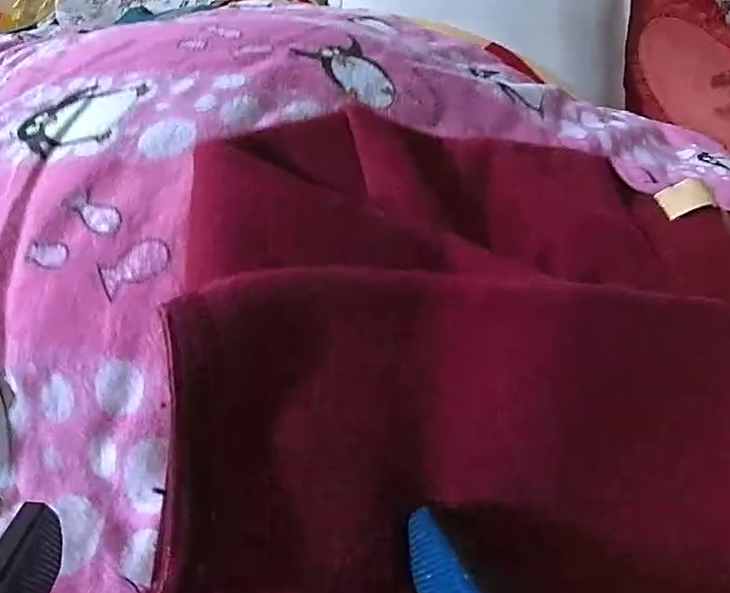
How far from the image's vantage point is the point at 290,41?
0.25 metres

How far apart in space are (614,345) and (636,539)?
0.04m

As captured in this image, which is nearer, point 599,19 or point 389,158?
point 389,158

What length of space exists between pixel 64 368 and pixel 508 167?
152 mm

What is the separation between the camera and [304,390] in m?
0.11

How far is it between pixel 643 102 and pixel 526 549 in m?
0.72

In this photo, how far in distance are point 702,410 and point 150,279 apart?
5.91 inches

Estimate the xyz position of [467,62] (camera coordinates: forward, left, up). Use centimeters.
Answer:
(33.3, -7.1, 14.9)

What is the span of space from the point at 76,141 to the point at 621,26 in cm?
69.6

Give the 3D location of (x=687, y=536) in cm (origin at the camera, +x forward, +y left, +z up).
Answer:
(11.3, -8.4, -5.4)

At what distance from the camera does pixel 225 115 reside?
19.5cm

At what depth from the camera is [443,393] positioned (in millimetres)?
114

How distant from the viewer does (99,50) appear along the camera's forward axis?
0.760ft

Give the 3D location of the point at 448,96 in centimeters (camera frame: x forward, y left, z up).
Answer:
(27.2, -4.6, 10.1)

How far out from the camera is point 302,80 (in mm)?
227

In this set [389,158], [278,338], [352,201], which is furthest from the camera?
[389,158]

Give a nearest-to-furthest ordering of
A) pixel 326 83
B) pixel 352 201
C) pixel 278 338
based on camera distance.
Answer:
pixel 278 338 → pixel 352 201 → pixel 326 83

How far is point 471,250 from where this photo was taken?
140 mm

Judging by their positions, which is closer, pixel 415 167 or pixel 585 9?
pixel 415 167

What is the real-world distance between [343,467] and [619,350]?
2.78 inches

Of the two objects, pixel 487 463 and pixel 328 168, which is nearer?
pixel 487 463

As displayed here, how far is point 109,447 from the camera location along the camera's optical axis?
128 millimetres

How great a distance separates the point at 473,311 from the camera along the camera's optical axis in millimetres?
119
